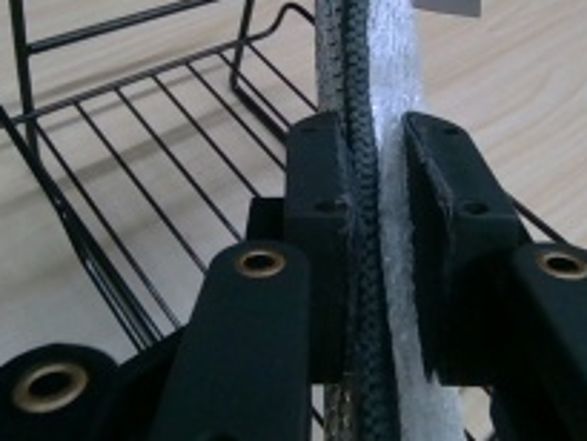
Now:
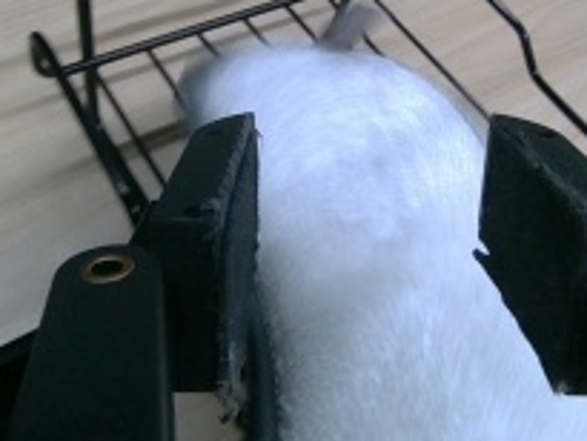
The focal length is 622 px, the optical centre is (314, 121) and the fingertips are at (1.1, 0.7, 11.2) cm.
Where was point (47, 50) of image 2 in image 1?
out of view
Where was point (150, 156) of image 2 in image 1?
[83, 187]
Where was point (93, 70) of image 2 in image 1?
[32, 121]
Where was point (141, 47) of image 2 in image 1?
[70, 101]
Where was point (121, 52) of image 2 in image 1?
[55, 106]
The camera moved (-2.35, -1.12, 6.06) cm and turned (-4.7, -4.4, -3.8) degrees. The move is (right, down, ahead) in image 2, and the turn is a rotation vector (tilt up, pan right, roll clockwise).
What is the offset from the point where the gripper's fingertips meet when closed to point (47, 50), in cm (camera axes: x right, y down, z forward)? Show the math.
In image 1: out of view, so can't triangulate
Depth ≈ 15.3 cm
Right of the camera = (x - centre x) × depth / focal length = (47 - 314) × 15.3 / 622 = -6.6 cm
Down from the camera = (y - centre y) × depth / focal length = (50 - 121) × 15.3 / 622 = -1.7 cm
Offset = (right, down, depth) - fingertips = (-6.6, -1.7, 15.3) - (1.1, 0.7, 11.2) = (-7.7, -2.4, 4.1) cm
Between the fingers? no
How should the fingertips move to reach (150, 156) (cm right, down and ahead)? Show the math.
In image 1: (83, 187)
Lens distortion: small
Corrected for the turn = (83, 187) rotated by (4.7, 4.4, 3.8) degrees = (135, 121)
Shift in y = 121 - 156 = -35 px
Pixels from centre = 121 - 121 = 0 px
Depth = (focal length × move down - pixels from centre × move ahead) / shift = (622 × (-1.12) - 0 × 6.06) / (-35) = (-696.64 - 0) / (-35) = -696.64 / (-35) = 19.9 cm
Right of the camera = (x - centre x) × depth / focal length = (150 - 314) × 19.9 / 622 = -5.2 cm
Down from the camera = (y - centre y) × depth / focal length = (156 - 121) × 19.9 / 622 = 1.1 cm
Offset = (right, down, depth) - fingertips = (-5.2, 1.1, 19.9) - (1.1, 0.7, 11.2) = (-6.3, 0.4, 8.7) cm
Between the fingers? no
